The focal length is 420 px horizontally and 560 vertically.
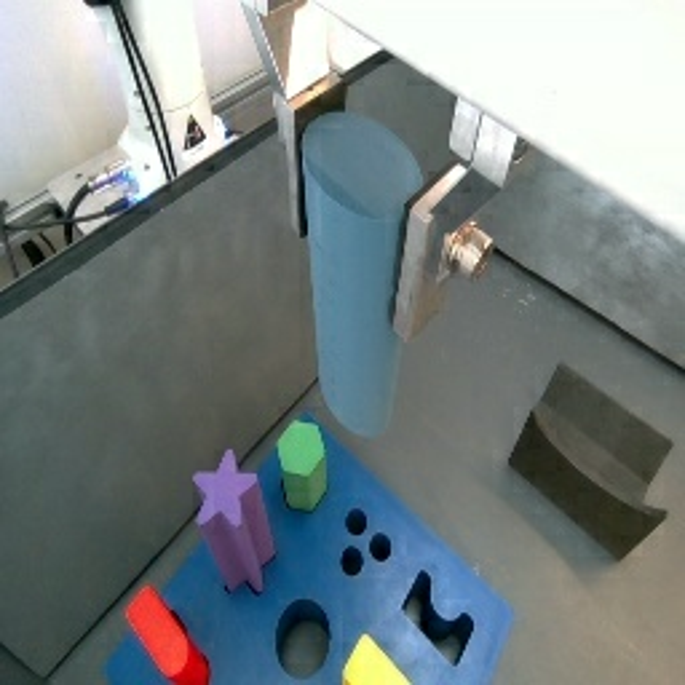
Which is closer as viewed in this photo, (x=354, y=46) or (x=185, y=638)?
(x=185, y=638)

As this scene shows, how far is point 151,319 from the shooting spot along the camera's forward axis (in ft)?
1.32

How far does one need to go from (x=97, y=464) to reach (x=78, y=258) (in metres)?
0.14

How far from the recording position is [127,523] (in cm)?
38.6

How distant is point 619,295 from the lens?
1.756ft

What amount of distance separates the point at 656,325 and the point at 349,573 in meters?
0.45

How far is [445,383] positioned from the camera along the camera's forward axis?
505mm

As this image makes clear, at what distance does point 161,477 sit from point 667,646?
1.539 ft

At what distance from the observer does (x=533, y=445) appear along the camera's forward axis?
41.2 cm

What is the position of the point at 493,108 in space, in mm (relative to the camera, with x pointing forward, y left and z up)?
(75, -29, 32)

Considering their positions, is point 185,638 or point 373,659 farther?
point 185,638

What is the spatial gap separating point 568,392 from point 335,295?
16.65 inches

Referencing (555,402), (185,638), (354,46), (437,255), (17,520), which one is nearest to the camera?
(437,255)

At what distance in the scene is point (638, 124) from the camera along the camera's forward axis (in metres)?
0.06

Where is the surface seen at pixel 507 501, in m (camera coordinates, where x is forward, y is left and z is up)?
(0.430, -0.178, -0.121)

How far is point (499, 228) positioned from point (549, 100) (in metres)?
0.59

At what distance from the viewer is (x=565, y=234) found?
56.8 cm

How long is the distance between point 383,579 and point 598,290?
41.7 cm

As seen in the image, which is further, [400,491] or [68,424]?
[400,491]

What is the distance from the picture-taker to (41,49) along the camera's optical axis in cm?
68.2

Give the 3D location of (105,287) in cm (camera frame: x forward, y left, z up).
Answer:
(38.1, 20.9, 4.0)

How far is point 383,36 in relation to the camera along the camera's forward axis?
0.09 metres

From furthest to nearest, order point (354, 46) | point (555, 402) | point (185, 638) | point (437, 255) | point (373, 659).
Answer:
point (354, 46) → point (555, 402) → point (185, 638) → point (373, 659) → point (437, 255)
